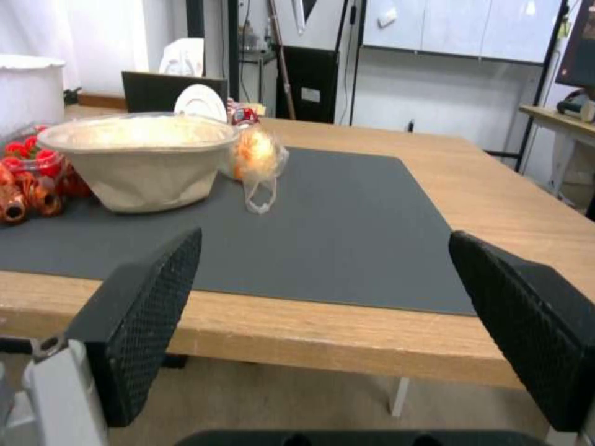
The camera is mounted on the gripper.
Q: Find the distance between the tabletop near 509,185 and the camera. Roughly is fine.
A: Approx. 0.51 m.
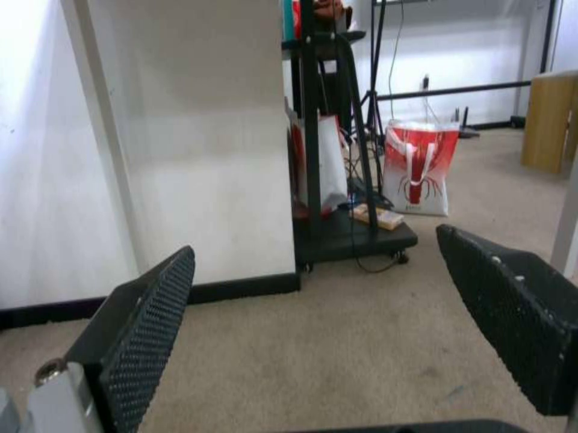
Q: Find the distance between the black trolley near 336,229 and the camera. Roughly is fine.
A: Approx. 1.10 m.
